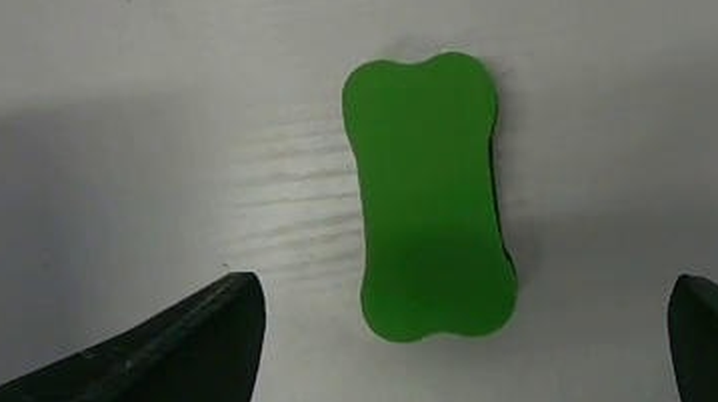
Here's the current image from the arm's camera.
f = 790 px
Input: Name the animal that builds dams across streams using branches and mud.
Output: The beaver
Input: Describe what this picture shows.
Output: A green, bone-shaped object sits on a pale surface between two dark gripper fingers.
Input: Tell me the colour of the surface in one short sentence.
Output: The surface is a pale greyish white.
Input: Looking at the picture, what's the actual width of the green eraser seen at (425, 199)?
Output: around 3 cm
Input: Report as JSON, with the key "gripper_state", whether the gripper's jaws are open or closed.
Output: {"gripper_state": "open"}
